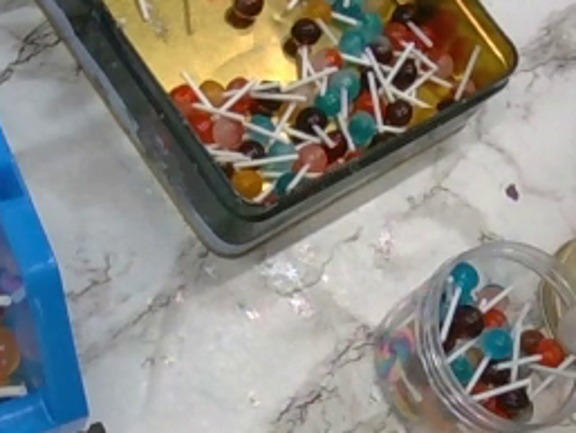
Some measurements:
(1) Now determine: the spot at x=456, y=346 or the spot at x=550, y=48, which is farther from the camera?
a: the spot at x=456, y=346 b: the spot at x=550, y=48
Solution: b
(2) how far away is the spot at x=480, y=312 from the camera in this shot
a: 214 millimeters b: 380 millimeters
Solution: b
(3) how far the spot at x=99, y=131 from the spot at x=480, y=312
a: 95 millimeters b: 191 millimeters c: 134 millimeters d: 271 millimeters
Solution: b
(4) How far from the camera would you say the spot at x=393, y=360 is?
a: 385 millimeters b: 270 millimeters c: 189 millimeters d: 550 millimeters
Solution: a
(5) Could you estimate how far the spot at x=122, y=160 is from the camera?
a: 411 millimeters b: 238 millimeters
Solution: a
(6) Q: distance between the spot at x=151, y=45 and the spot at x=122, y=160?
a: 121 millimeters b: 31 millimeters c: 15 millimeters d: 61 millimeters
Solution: d
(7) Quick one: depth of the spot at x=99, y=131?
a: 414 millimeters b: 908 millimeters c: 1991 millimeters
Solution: a
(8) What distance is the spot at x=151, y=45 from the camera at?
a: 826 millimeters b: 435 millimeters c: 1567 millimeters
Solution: b
